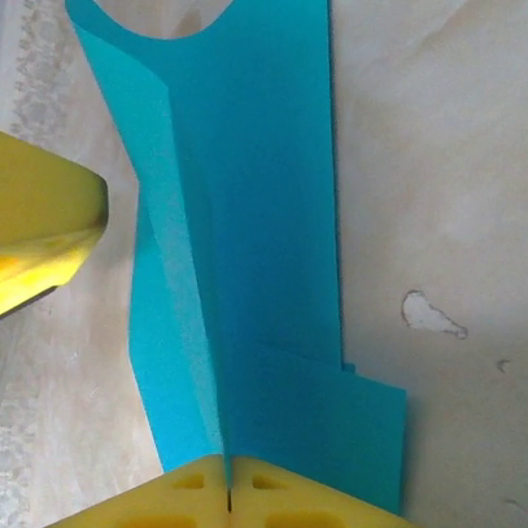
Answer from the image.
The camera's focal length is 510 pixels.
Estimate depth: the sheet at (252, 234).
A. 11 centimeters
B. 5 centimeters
A
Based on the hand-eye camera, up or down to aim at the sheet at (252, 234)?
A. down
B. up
B
